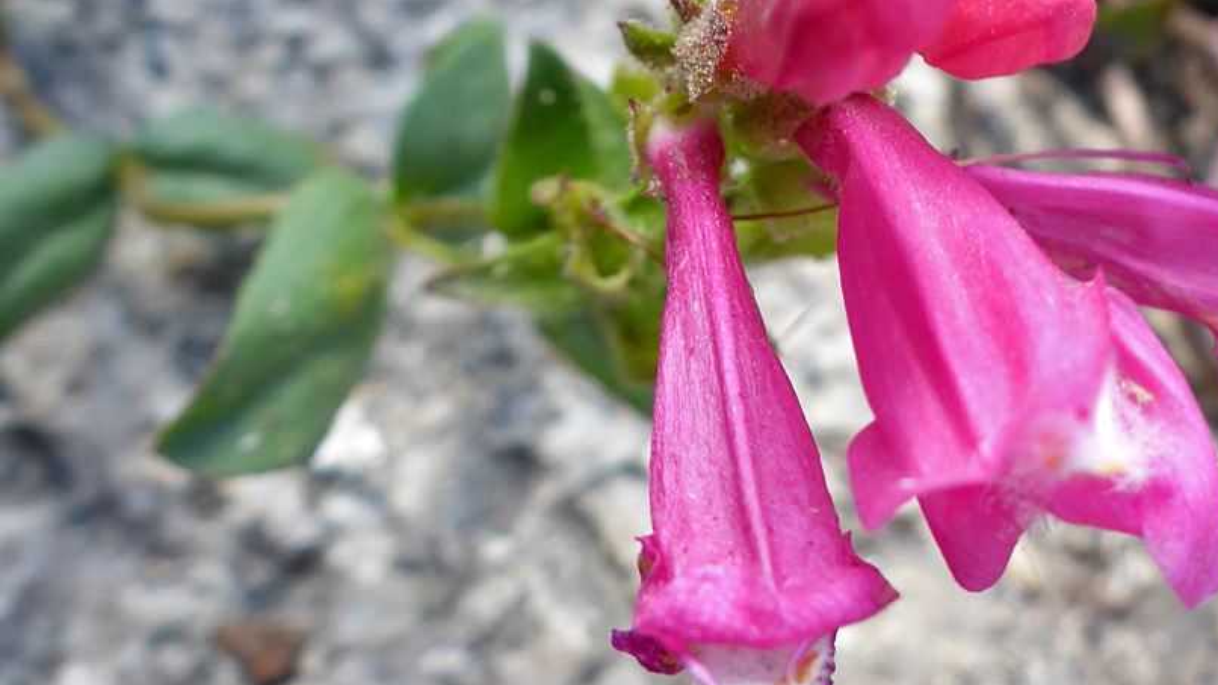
(1) Would you say the green leaf at pixel (292, 334) lies more than 1.5 in from where the camera is? (yes/no)
Solution: yes
(2) If I'm looking through this camera, how far away is the point at (147, 360)? Round it. Tell me briefly.
Solution: Maybe 4 in.
(3) I'd like to know which is nearer the camera: the point at (85, 8) or the point at (602, 213). Answer in a sentence.
Solution: I'd say the point at (602, 213).
(4) Depth reading at the point at (106, 263)? Round it. Answer in a sentence.
Solution: The depth is 4 in.
